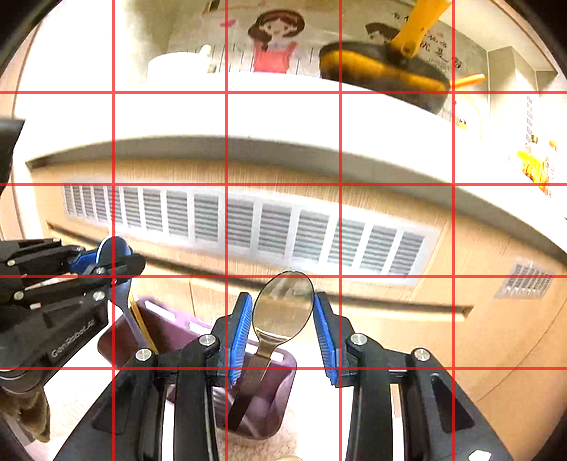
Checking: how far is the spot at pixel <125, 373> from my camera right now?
about 5 centimetres
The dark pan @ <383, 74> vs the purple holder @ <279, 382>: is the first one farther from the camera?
yes
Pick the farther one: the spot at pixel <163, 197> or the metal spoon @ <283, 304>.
the spot at pixel <163, 197>
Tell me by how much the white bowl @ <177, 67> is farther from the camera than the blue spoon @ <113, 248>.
about 7 centimetres
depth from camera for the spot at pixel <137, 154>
about 20 centimetres
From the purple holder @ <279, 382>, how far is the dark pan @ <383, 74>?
about 45 centimetres
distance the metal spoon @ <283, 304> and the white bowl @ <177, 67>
about 33 centimetres
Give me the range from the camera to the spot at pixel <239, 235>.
about 23 centimetres
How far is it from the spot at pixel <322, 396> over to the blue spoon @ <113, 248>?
about 29 centimetres
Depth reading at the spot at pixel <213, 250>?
about 24 centimetres
